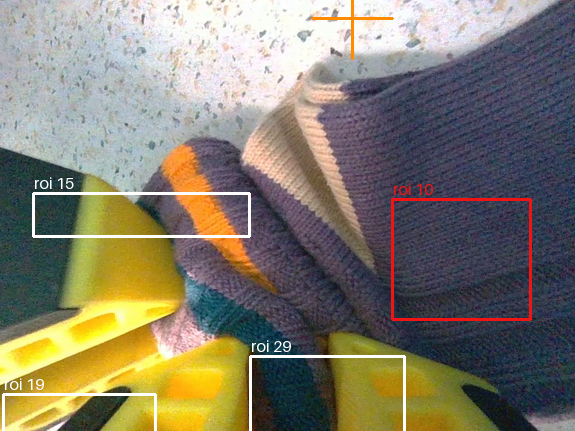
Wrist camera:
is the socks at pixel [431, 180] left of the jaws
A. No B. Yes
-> A
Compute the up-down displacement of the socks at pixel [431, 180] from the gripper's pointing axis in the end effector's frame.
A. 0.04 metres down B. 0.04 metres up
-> B
